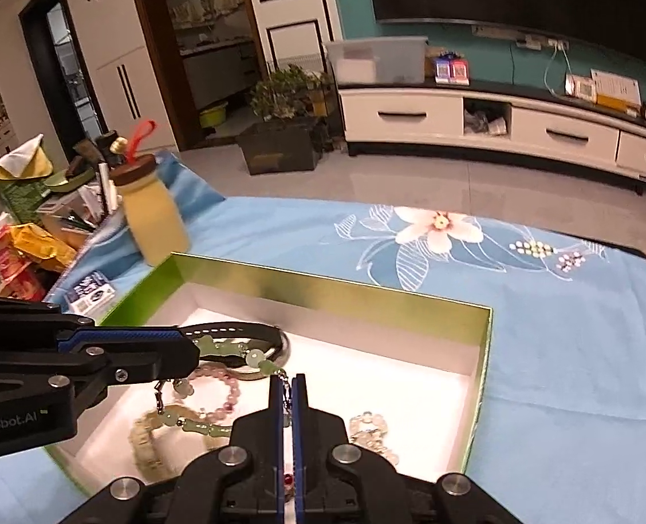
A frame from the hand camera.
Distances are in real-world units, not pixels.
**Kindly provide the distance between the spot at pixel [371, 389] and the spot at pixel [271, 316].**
Approximately 0.106 m

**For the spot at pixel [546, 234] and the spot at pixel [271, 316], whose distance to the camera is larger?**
The spot at pixel [546, 234]

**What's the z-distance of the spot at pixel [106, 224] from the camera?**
Approximately 0.397 m

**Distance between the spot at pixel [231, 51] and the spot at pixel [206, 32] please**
Approximately 0.657 m

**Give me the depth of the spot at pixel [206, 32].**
Approximately 3.230 m

